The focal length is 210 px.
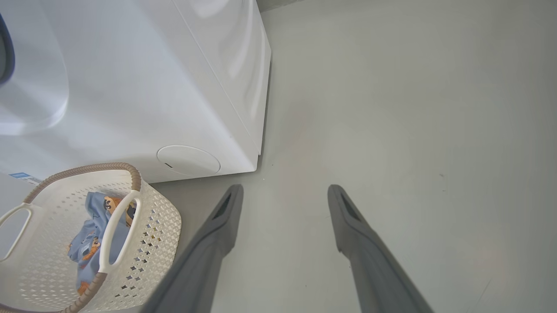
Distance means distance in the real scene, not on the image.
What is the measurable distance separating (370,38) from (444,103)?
0.282 m

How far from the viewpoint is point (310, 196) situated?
0.379m

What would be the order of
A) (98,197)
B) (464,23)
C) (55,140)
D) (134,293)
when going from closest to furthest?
(134,293)
(55,140)
(98,197)
(464,23)

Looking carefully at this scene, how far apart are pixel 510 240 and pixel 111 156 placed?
0.622 m

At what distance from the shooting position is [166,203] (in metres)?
0.379

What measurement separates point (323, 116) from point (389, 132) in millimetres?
135

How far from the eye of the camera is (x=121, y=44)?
201 mm

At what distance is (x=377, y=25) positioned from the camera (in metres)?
0.596

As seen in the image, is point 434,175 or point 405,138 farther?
point 405,138

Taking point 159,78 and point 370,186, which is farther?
point 370,186

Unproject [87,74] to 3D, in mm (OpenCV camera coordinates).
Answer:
(-210, -90, 230)

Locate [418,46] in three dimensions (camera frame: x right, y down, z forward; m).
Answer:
(0.342, -0.264, 0.509)

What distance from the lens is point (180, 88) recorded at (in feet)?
0.802

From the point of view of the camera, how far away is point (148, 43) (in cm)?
19.9

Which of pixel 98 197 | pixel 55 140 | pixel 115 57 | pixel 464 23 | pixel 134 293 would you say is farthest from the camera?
pixel 464 23

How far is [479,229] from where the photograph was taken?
0.285 metres

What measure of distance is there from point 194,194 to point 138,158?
127 millimetres

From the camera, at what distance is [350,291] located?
11.36 inches

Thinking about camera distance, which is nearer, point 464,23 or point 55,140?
point 55,140

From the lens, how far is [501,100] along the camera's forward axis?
1.237 feet

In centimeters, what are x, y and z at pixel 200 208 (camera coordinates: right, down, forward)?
(-15.0, 10.3, 42.5)

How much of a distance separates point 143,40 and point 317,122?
343 millimetres

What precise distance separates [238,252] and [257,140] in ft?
0.672
